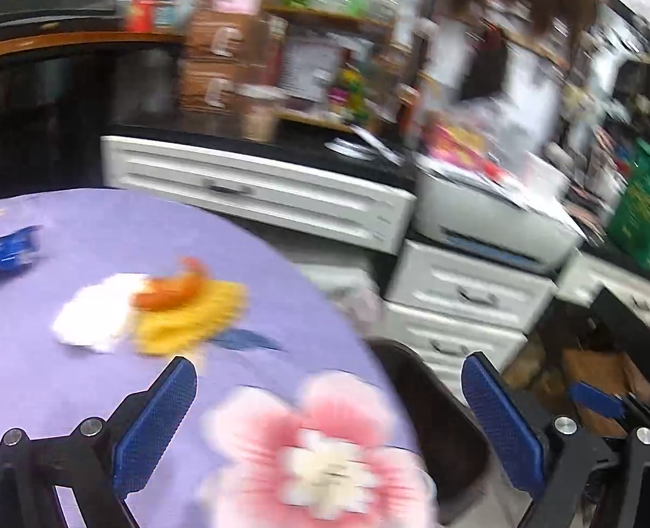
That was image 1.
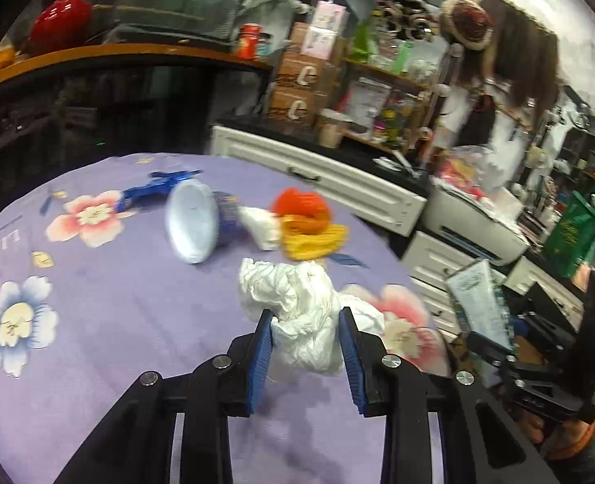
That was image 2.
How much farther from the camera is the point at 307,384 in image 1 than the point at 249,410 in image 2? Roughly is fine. 7 inches
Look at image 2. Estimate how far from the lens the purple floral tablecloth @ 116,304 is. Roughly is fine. roughly 8 inches
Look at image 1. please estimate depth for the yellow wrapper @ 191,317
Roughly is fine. roughly 10 inches
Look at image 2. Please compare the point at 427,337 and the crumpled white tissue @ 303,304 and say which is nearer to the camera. the crumpled white tissue @ 303,304
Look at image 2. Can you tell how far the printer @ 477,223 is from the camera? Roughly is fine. roughly 25 inches
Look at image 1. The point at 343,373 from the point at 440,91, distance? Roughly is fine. roughly 37 inches
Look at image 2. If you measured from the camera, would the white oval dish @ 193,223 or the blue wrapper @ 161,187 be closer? the white oval dish
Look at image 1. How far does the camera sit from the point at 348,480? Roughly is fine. roughly 7 inches
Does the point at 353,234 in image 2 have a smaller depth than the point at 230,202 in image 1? yes
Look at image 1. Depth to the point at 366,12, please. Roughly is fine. roughly 25 inches
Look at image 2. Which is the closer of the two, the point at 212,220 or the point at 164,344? the point at 164,344
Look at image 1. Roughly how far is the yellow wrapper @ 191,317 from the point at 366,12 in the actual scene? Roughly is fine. roughly 31 inches
